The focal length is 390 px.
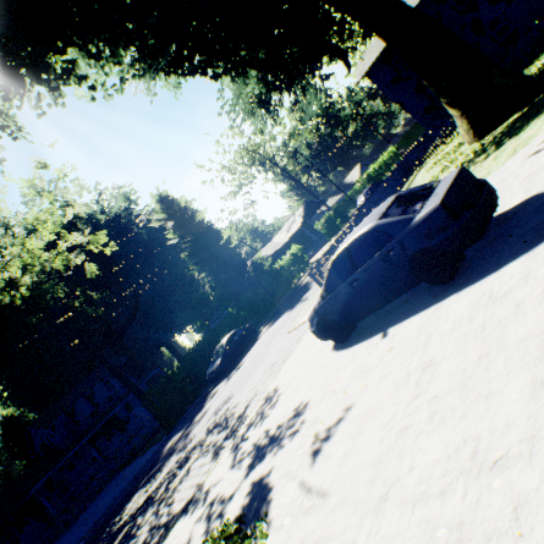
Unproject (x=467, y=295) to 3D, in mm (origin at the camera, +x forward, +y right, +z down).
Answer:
(5920, 2774, 307)

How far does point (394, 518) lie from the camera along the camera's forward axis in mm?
3641

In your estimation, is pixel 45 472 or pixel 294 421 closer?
pixel 294 421

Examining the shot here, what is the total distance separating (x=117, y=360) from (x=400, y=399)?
4758 centimetres

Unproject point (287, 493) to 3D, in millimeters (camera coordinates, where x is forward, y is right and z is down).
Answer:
(5629, 184, 3011)

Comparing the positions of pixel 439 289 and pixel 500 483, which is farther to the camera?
pixel 439 289

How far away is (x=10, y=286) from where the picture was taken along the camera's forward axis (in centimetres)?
2324

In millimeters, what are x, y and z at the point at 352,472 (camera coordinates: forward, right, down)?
(4734, 891, 2268)

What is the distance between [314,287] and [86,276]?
35.7 metres

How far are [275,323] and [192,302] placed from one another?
48.8 metres

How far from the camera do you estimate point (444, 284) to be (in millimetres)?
6934

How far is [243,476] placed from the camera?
7.63 metres

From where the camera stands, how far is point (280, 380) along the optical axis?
11.4m

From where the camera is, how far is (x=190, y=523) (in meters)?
8.01

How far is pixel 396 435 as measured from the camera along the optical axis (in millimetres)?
4595

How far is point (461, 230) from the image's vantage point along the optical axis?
20.7 feet

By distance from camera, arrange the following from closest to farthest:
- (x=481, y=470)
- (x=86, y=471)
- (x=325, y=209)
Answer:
(x=481, y=470) < (x=86, y=471) < (x=325, y=209)

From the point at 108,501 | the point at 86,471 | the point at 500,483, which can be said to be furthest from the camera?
the point at 86,471

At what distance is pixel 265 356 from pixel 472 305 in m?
12.6

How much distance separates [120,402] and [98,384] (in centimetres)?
638

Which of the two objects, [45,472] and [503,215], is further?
[45,472]

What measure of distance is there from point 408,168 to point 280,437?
80.4 feet

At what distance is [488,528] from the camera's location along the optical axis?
2.88 metres
